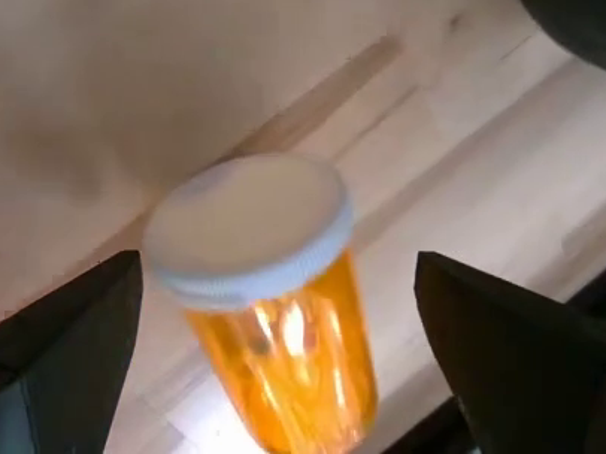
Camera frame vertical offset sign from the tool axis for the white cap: Up
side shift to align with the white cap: Left 0.9cm
